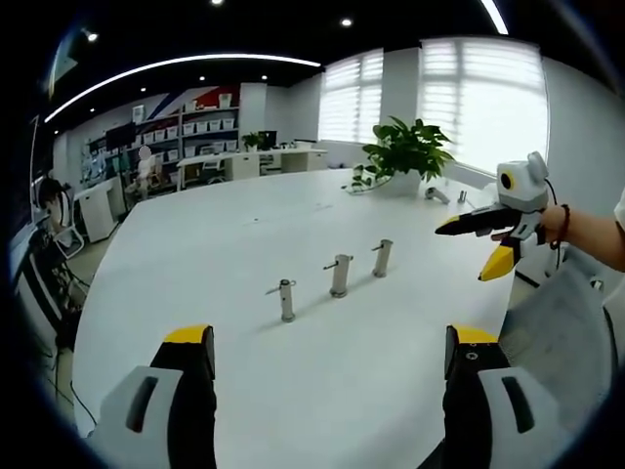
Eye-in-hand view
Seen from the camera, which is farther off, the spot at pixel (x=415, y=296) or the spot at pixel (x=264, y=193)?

The spot at pixel (x=264, y=193)

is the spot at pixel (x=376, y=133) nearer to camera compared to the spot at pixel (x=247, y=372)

No

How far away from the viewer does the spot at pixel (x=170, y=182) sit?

Approximately 3.645 m

